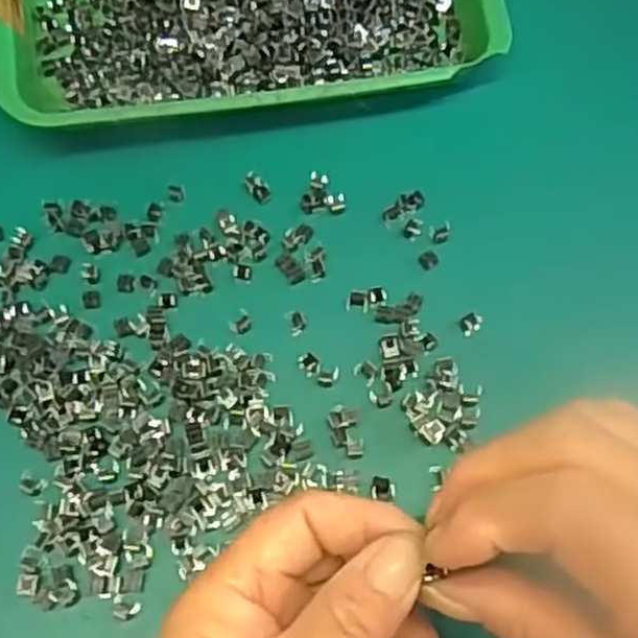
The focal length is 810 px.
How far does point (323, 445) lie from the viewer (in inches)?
11.67

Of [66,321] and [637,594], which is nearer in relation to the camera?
[637,594]

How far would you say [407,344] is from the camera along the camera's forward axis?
12.16 inches

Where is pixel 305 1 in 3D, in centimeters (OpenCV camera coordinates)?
(-0.6, -13.8, 35.5)

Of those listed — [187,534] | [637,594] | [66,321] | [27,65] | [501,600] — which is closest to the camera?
[637,594]

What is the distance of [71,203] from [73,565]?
0.477ft

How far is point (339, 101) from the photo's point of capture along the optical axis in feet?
1.118

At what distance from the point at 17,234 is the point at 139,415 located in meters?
0.094

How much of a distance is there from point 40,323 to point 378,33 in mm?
191

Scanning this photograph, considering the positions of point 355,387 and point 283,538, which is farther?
point 355,387

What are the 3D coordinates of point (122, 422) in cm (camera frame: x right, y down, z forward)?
(-7.2, 3.8, 29.7)

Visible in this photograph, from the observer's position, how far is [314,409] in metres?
0.302

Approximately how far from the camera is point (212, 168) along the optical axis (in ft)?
1.112

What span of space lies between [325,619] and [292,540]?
26mm

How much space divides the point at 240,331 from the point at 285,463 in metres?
0.055

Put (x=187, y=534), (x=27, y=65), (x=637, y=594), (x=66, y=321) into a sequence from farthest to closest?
(x=27, y=65) → (x=66, y=321) → (x=187, y=534) → (x=637, y=594)

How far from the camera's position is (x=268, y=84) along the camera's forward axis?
1.118ft

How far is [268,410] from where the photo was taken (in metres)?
0.300

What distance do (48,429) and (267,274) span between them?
0.334ft

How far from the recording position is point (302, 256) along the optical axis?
1.073ft

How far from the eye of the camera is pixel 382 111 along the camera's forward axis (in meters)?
0.343

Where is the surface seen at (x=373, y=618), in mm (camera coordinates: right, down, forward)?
(14, 77, 208)

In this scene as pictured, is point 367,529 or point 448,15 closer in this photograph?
point 367,529
